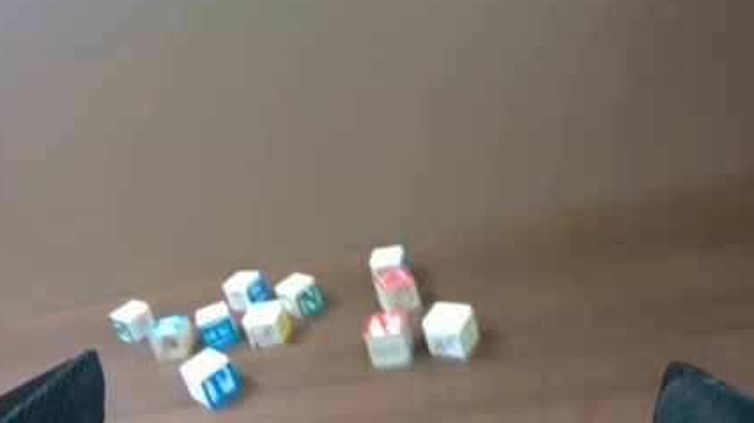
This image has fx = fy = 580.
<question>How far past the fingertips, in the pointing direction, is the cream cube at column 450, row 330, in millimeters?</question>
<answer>About 274 mm.</answer>
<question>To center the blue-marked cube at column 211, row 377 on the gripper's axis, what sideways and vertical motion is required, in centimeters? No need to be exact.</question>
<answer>Left: 14 cm; down: 26 cm.</answer>
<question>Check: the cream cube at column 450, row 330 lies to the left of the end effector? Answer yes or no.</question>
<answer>No.</answer>
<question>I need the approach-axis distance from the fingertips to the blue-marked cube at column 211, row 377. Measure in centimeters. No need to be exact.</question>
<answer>About 28 cm.</answer>
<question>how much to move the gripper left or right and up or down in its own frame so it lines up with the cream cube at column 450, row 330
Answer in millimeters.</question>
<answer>Right: 51 mm; down: 211 mm.</answer>
